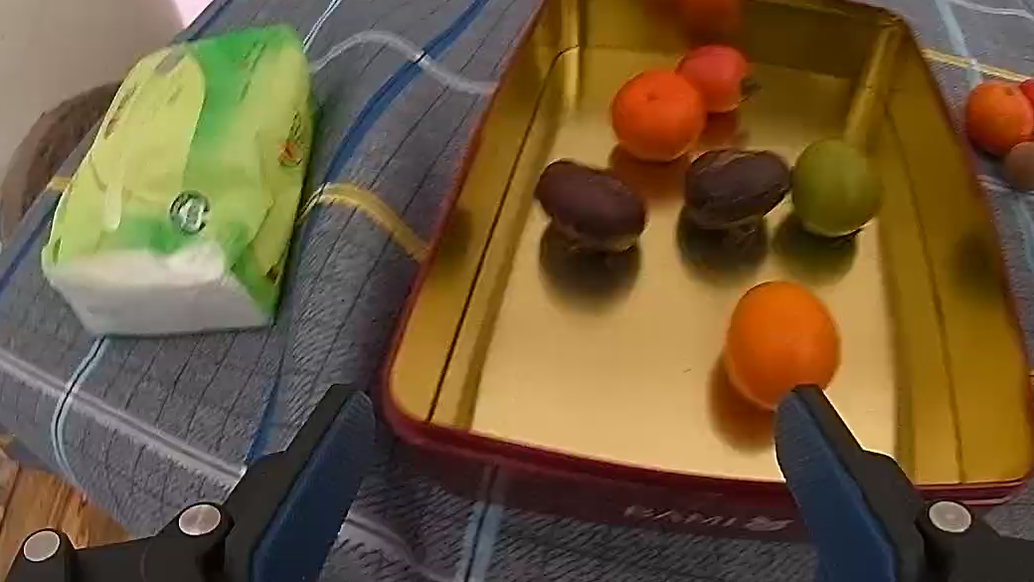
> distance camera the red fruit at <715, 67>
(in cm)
26.4 cm
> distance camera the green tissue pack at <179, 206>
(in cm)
19.0 cm
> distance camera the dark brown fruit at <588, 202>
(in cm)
20.5 cm
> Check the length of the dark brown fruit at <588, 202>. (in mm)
39 mm
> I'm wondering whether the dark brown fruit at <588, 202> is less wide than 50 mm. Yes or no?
Yes
